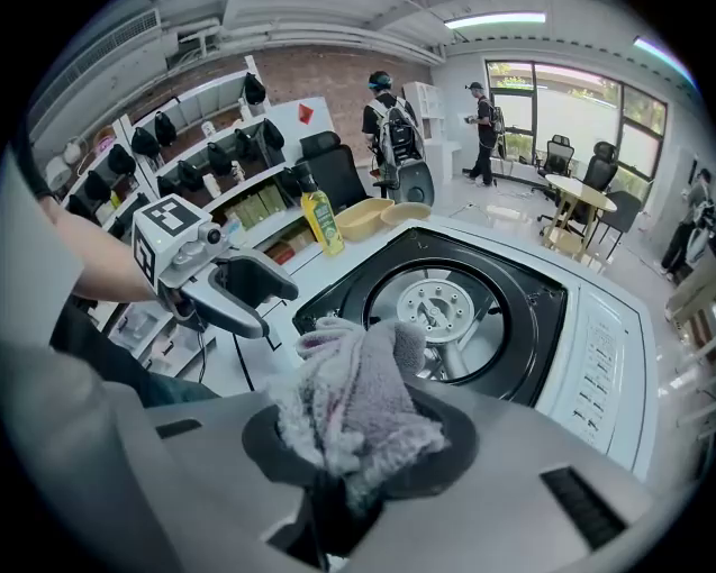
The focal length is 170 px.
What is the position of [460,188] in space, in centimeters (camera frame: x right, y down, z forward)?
(182.1, -177.4, 253.6)

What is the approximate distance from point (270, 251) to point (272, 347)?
6.264 ft

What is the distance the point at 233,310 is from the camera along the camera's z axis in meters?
0.137

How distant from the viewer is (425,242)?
223mm

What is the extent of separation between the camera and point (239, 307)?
0.143 m

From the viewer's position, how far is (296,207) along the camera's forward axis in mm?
1640

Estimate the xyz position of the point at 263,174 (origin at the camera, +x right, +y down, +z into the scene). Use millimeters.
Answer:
(-782, -923, 1166)

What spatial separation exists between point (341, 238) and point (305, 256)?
12.0cm

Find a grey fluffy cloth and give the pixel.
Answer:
(353,392)

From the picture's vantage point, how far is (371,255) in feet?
0.744

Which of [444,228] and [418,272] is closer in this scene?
[418,272]

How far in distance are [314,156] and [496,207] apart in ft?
7.960

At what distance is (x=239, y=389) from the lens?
23.3cm

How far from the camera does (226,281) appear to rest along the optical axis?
0.188m

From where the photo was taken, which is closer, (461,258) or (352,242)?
(461,258)

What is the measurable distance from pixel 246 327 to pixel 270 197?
181.2cm

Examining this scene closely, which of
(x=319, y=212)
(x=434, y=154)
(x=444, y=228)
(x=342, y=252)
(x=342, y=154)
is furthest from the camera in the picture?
(x=434, y=154)

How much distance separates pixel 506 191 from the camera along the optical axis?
7.143ft
